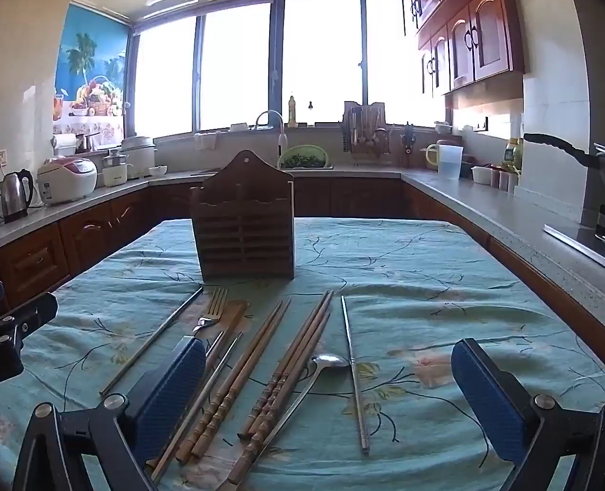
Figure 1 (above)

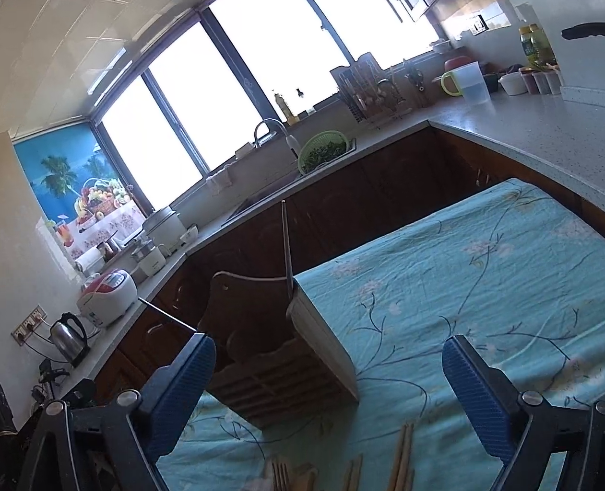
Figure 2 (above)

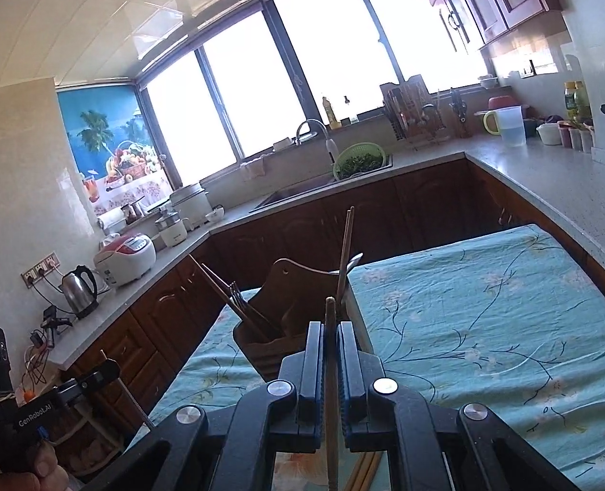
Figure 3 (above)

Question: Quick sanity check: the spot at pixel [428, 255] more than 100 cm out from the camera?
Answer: nope

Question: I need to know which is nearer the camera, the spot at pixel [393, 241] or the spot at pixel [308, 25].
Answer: the spot at pixel [393, 241]

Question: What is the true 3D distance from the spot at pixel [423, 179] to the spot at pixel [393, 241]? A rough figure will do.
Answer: roughly 34 cm

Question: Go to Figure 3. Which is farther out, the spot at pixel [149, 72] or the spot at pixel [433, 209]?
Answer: the spot at pixel [149, 72]

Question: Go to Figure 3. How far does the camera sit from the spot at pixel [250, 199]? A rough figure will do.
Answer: roughly 207 cm

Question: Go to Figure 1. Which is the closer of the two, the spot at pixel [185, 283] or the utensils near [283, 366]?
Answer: the utensils near [283, 366]

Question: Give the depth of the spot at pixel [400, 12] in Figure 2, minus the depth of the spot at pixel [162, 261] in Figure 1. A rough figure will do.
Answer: 75 cm

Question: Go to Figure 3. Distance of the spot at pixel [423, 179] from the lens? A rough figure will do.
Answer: roughly 124 cm

